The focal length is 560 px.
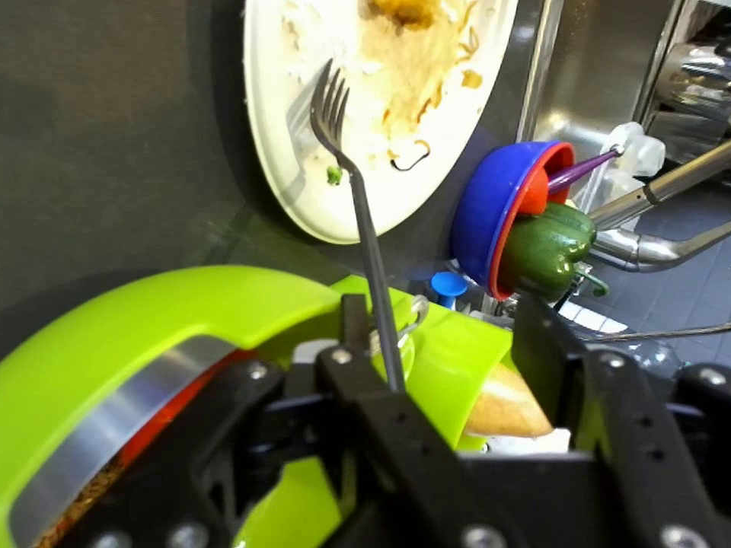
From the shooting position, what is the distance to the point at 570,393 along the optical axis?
0.447 ft

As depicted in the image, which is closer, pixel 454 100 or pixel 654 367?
pixel 454 100

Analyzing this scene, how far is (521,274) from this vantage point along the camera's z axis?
1.521 ft

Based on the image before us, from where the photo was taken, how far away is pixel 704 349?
81.7 centimetres

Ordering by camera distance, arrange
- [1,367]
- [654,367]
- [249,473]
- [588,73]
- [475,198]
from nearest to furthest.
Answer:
[249,473], [1,367], [475,198], [654,367], [588,73]

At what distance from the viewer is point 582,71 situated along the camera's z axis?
0.96 meters

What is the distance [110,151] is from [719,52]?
1.04 m

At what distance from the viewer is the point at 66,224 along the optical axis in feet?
0.60

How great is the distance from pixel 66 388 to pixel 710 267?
1.07m

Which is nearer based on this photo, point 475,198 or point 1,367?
point 1,367

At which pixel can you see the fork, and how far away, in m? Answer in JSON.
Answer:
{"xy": [369, 229], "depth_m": 0.204}

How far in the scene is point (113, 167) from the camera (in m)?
0.19

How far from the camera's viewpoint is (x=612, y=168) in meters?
0.86

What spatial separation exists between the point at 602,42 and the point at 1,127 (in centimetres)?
97.9

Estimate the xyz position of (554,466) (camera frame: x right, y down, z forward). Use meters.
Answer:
(0.032, 0.033, 0.096)

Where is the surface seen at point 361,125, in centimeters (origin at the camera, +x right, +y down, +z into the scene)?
(-0.2, -7.6, 28.5)

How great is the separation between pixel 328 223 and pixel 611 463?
0.651 ft

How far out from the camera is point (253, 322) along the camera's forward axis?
0.14 metres
